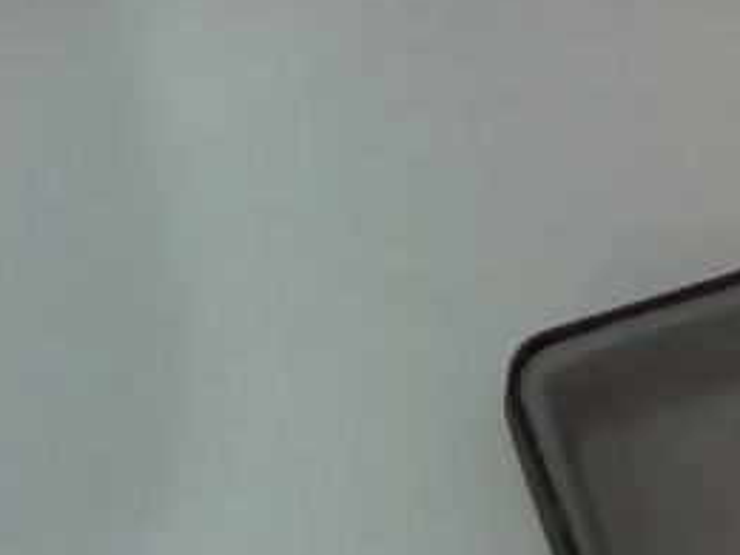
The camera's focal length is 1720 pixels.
Q: what depth is the surface at (371, 12) at
(A) 171 millimeters
(B) 283 millimeters
A: (B)
Q: From the camera, how far is the surface at (98, 320)?
(A) 508 millimeters
(B) 266 millimeters
A: (B)
Q: If I'm looking through this camera, how far away is the surface at (453, 138)?
(A) 275 millimeters
(B) 501 millimeters
A: (A)
